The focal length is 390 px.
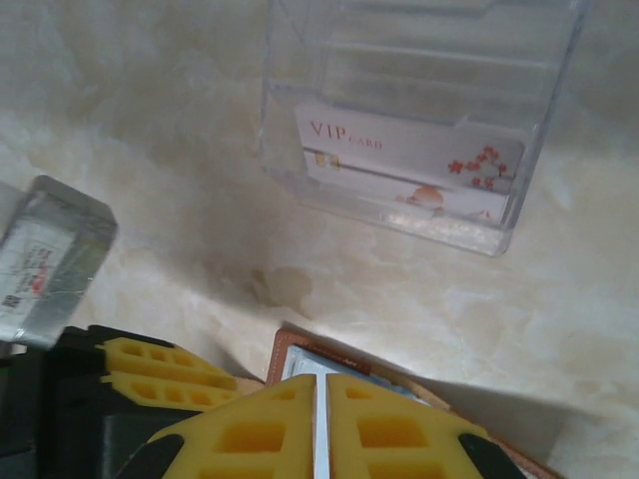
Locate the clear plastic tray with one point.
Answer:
(539, 131)

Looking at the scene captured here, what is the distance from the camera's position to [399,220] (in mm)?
192

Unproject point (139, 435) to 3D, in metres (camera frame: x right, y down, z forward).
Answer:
(-0.060, 0.063, 0.128)

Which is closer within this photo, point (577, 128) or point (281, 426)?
point (281, 426)

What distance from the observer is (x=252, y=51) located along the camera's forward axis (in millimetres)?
212

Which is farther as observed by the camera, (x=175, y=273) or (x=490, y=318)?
(x=175, y=273)

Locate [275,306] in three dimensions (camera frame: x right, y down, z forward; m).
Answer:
(-0.026, 0.037, 0.229)

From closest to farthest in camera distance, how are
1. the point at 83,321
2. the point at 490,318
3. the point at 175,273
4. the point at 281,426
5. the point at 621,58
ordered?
the point at 281,426, the point at 621,58, the point at 490,318, the point at 175,273, the point at 83,321

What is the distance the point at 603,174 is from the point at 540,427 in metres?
0.116

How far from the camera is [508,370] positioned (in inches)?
7.13

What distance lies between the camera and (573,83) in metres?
0.155

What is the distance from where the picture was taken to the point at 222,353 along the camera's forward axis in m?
0.251

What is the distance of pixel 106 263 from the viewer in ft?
0.934

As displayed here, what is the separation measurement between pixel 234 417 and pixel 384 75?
166mm

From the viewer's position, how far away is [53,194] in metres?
0.110

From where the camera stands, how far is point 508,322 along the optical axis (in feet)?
0.585

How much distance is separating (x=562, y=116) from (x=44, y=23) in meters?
0.334

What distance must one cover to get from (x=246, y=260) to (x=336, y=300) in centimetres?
6.0
